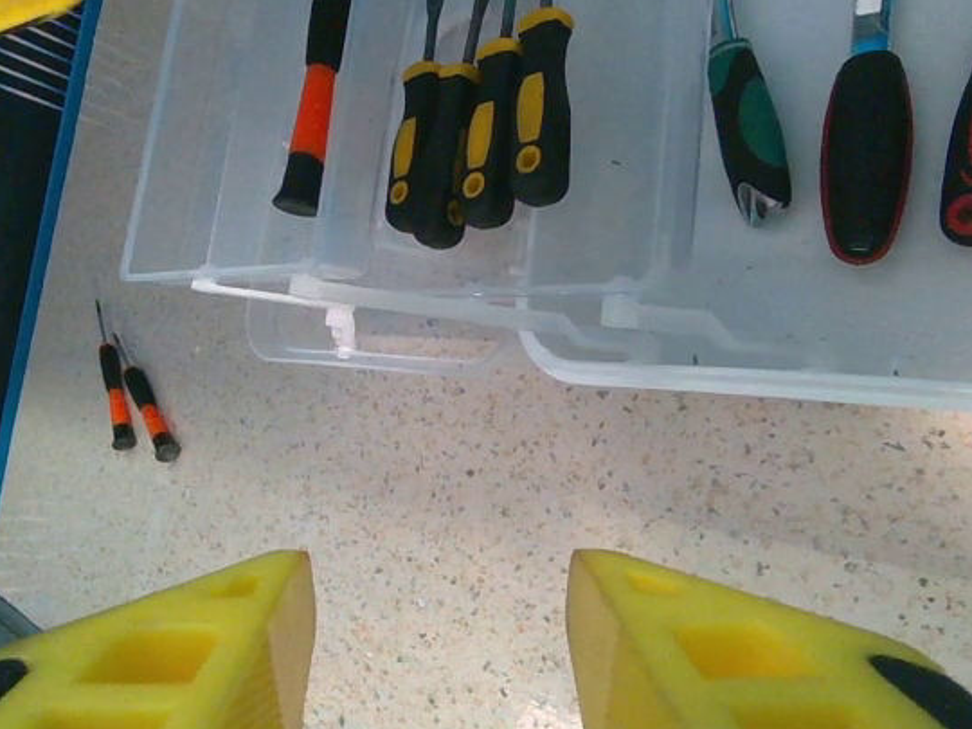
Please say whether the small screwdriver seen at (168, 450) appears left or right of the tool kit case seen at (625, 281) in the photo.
left

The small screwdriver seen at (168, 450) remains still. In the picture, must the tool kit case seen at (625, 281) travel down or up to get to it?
down

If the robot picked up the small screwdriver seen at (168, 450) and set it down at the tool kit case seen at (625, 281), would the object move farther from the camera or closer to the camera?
closer

